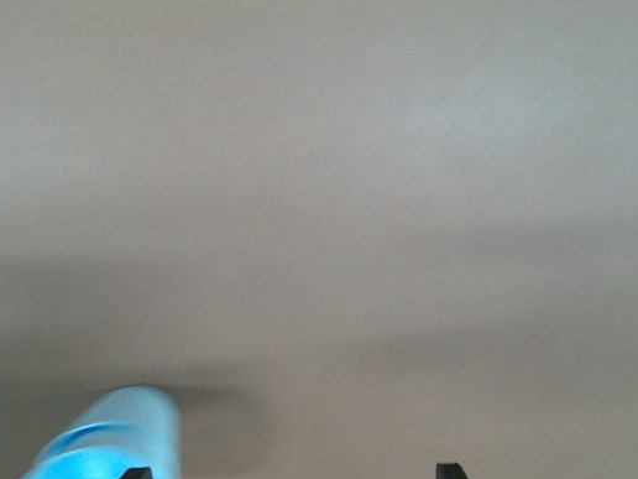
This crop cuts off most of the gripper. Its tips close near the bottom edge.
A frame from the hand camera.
Q: What's the depth of the brighter blue cup located at 130,430 in this frame? Use a full sentence.
A: As far as I can tell, the brighter blue cup located at 130,430 is 279 mm from the camera.
Q: Do I correct left or right to get aligned with the brighter blue cup located at 130,430? Use a full sentence.
A: With respect to the fingers, the brighter blue cup located at 130,430 is located on the left.
